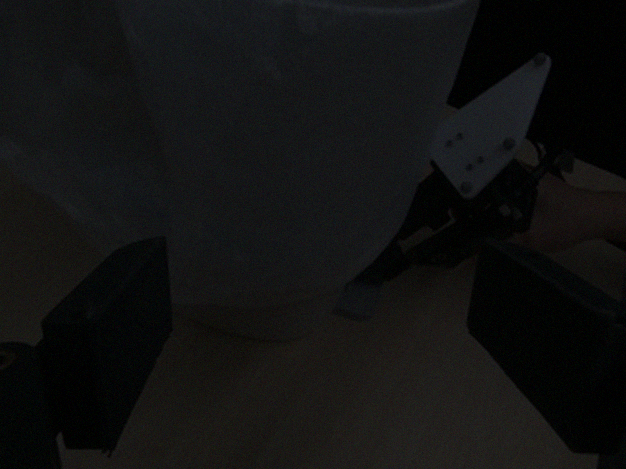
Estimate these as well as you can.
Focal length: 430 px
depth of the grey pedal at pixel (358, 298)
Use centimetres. 34.5 centimetres
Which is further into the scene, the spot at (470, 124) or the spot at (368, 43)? the spot at (470, 124)
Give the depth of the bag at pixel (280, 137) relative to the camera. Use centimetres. 15.1 centimetres
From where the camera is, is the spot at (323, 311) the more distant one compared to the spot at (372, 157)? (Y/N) Y
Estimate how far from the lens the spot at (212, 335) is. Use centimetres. 31.4 centimetres
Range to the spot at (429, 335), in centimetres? 34.6 centimetres
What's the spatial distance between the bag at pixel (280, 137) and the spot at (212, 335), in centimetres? 20.7 centimetres
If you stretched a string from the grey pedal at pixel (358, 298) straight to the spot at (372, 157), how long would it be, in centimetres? 18.9 centimetres
